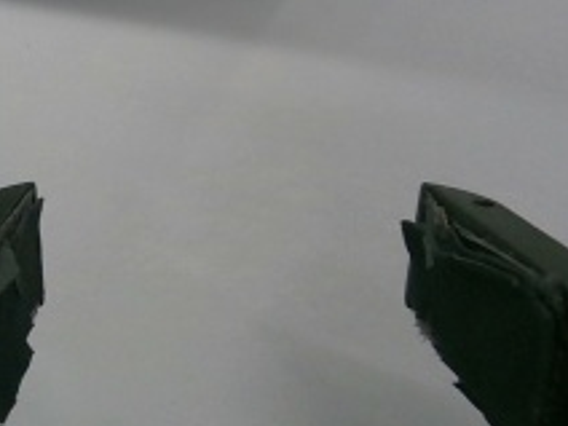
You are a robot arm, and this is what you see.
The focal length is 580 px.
Pixel (119, 97): less than 10 cm from camera?
A: Yes
B: No
B
Pixel (438, 57): less than 30 cm from camera?
A: Yes
B: No
A
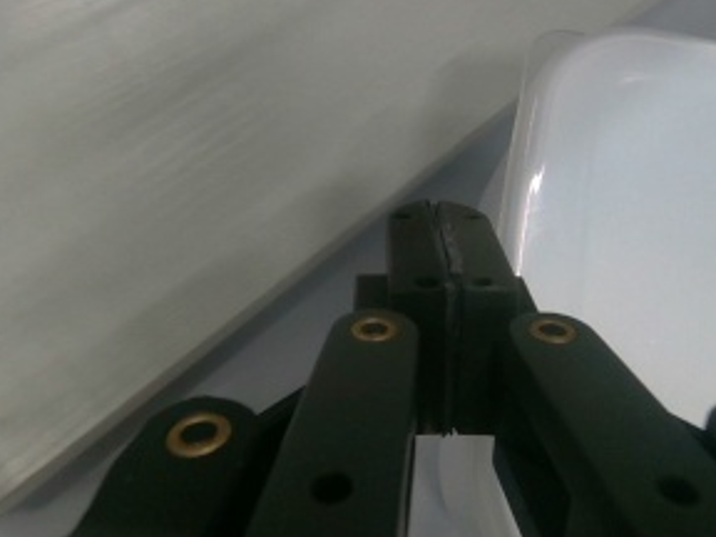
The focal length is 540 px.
Pixel (401, 359): less than 5 cm from camera?
A: No
B: Yes
A
Pixel (451, 222): less than 7 cm from camera?
A: Yes
B: No
B
